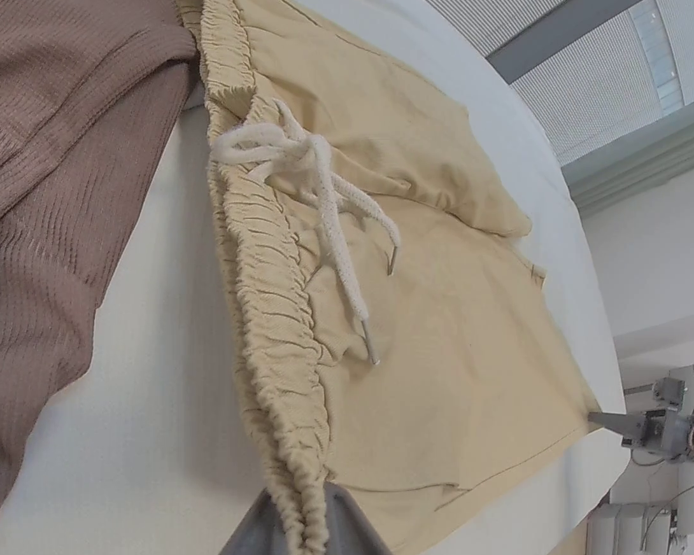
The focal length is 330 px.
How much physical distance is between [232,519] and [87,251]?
5.17 inches

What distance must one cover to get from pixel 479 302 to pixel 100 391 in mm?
285

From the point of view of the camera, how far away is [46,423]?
83 millimetres

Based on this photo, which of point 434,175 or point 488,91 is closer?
point 434,175

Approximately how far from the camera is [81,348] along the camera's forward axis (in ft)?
0.32

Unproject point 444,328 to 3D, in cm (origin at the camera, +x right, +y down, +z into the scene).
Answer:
(7.0, 3.5, 23.3)

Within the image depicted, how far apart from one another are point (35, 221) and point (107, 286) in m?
0.04

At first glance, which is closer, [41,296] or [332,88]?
[41,296]

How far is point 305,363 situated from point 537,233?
0.59 m

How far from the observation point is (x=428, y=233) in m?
0.27

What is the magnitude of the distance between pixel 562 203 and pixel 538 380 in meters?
0.84

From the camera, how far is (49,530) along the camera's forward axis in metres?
0.07

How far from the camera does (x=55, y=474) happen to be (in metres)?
0.08

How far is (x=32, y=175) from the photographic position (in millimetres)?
93

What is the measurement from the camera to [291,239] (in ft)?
0.43

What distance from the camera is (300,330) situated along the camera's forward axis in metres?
0.11

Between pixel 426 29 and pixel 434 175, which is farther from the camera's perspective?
pixel 426 29

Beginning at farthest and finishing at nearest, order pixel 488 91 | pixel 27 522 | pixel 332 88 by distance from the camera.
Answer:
pixel 488 91, pixel 332 88, pixel 27 522

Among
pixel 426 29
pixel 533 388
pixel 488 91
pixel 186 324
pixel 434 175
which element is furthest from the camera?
pixel 488 91

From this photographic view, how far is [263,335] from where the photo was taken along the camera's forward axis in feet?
0.33

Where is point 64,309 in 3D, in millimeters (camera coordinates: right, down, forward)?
(-102, 9, 93)

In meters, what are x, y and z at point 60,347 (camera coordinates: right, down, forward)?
(-0.100, 0.022, 0.088)
